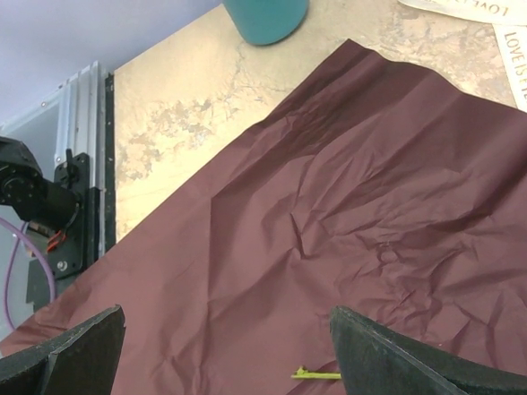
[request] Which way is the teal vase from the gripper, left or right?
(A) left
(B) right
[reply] (B)
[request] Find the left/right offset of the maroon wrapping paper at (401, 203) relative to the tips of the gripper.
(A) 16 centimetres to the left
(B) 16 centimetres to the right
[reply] (B)
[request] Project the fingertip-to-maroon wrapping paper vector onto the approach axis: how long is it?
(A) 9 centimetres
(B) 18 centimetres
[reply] (B)
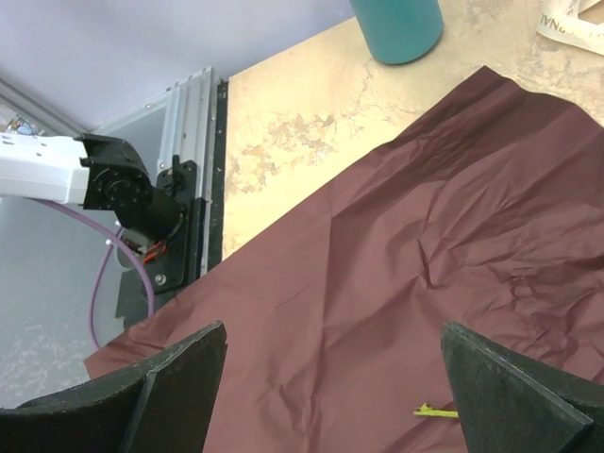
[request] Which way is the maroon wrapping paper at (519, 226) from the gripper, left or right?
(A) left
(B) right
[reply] (B)
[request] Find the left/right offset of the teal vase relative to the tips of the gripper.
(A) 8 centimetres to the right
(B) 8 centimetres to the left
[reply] (A)
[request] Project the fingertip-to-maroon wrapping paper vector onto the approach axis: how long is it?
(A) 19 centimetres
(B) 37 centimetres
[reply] (A)
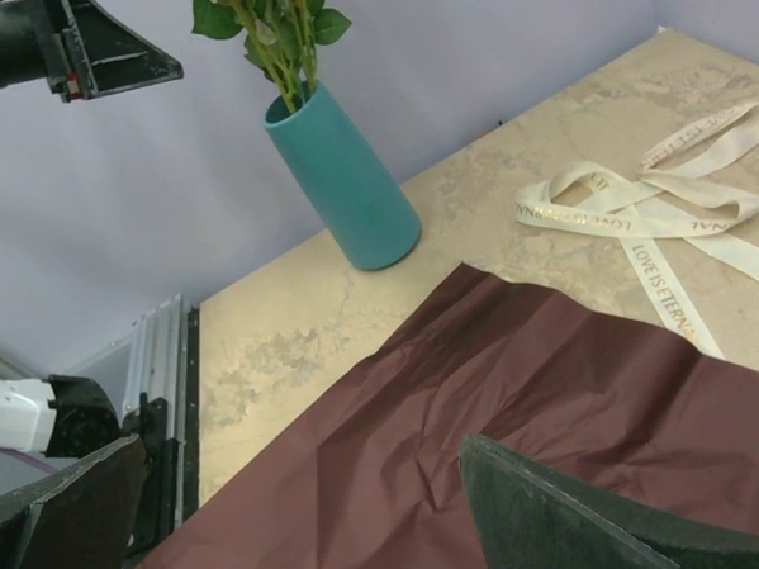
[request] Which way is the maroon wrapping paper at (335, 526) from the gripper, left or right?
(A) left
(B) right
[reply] (B)
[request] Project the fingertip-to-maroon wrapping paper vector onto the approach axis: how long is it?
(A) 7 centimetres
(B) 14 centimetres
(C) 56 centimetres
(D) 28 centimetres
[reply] (B)
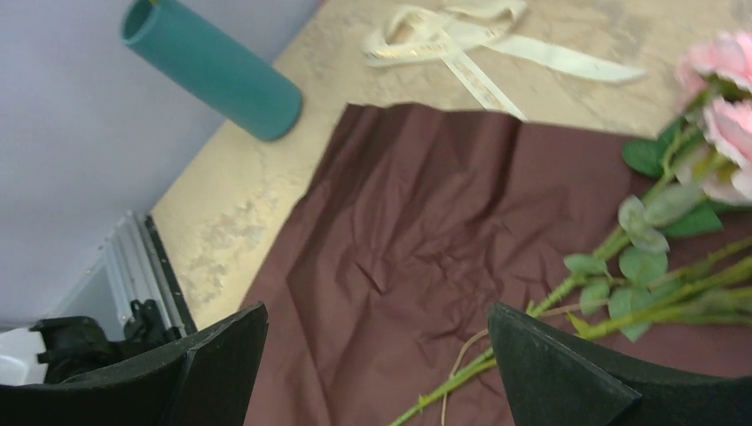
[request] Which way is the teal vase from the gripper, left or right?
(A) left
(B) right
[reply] (A)
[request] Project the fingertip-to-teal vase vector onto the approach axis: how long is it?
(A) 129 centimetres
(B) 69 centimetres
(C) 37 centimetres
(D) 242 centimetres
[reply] (C)
